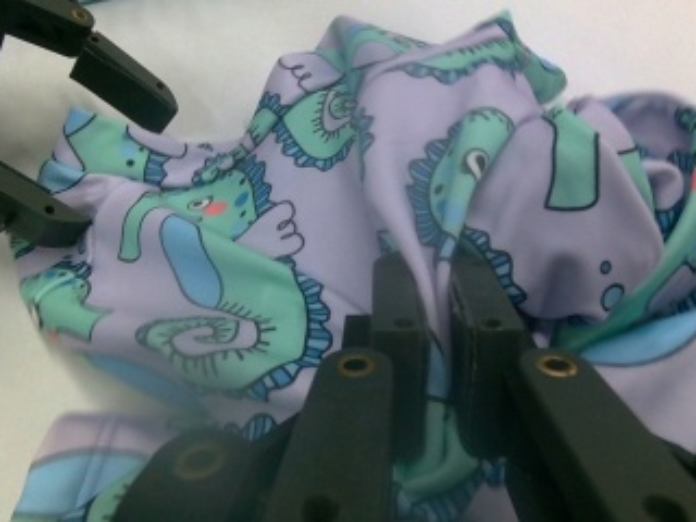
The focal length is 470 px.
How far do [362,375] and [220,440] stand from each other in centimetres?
2.1

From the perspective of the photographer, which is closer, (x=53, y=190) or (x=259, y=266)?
(x=259, y=266)

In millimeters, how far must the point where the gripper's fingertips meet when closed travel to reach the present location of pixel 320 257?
29

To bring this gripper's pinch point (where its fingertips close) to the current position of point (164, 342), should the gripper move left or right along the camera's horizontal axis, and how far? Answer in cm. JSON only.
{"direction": "left", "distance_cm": 6.1}

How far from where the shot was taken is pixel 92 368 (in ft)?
0.495

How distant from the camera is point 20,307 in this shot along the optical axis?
16.8 centimetres

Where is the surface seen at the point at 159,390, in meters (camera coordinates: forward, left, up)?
(0.131, 0.050, -0.035)

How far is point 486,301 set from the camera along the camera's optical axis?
0.082 metres

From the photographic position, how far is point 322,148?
0.151 m

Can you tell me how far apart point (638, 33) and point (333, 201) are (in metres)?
0.248

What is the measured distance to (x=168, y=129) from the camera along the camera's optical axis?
0.223 meters

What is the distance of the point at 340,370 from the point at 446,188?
5.6 centimetres

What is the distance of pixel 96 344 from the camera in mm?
129

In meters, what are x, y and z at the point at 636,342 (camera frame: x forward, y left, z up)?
(0.106, -0.068, -0.019)

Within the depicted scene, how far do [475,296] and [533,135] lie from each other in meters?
0.050

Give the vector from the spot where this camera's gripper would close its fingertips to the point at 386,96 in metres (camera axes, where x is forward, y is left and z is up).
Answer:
(0.016, 0.007, 0.051)

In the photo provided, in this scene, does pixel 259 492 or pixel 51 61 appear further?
pixel 51 61

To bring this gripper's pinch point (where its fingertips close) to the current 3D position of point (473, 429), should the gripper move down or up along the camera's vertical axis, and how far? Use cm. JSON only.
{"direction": "down", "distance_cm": 2.2}

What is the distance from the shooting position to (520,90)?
0.428 feet

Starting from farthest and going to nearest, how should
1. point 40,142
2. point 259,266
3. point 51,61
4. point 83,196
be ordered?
point 51,61 → point 40,142 → point 83,196 → point 259,266

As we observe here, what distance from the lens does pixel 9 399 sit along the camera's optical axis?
149 millimetres

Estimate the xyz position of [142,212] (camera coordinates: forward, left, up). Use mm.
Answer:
(154, 64, 15)

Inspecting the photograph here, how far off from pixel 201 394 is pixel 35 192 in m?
0.092

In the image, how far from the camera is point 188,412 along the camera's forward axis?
0.421ft

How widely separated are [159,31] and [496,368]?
281mm

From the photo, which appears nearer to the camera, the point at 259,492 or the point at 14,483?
the point at 259,492

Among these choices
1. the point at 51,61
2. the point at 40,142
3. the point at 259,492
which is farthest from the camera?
the point at 51,61
